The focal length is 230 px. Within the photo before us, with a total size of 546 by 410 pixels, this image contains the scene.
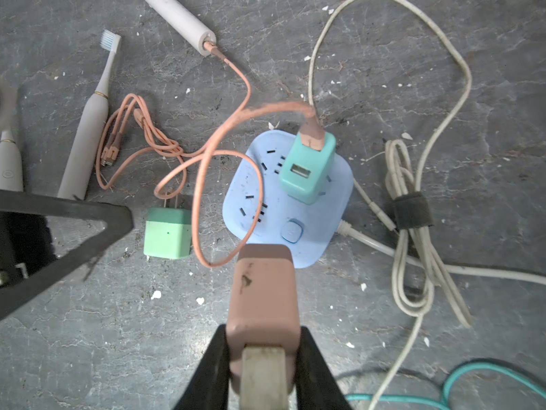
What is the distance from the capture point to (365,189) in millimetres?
211

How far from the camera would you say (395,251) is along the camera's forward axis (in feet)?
0.619

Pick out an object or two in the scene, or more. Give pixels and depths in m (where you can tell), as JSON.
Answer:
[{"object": "slim white cylindrical toothbrush", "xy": [180, 22], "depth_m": 0.250}, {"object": "matte pink blocky plug", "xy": [261, 284]}]

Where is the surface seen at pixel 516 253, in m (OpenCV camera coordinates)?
(0.188, 0.035, 0.184)

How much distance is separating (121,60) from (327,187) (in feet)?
0.996

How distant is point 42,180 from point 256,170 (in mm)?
303

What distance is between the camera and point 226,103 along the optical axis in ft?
0.819

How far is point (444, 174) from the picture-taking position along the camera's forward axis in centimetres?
20.0

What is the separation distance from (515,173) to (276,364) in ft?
0.772

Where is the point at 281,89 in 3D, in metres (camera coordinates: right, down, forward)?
(0.008, -0.112, 0.239)

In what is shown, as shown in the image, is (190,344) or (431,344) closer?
(431,344)

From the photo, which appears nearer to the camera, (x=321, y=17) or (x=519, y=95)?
(x=519, y=95)

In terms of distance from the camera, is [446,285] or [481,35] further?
[481,35]

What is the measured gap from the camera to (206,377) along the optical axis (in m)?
0.061

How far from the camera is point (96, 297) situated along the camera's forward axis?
0.252m

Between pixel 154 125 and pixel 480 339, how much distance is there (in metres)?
0.360

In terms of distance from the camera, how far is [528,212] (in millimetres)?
186

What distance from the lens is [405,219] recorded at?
0.588 feet
